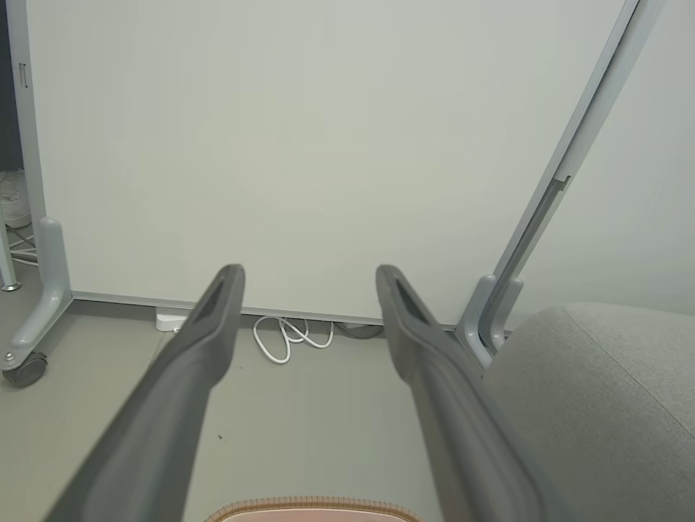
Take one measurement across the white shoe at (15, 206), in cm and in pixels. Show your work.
True size ≈ 16.9 cm
Opposite edges: (10, 171), (19, 228)
Size in pixels = √((19 - 10)² + (228 - 171)²) = 58 px
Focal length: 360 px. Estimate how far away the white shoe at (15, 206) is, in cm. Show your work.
Depth = focal length × true size / size in pixels = 360 × 16.9 / 58 = 104.9 cm
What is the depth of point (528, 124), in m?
0.691
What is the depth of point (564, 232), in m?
0.831
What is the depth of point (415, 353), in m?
0.073
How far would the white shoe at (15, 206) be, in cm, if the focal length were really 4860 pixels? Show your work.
Depth = focal length × true size / size in pixels = 4860 × 16.9 / 58 = 1416.1 cm
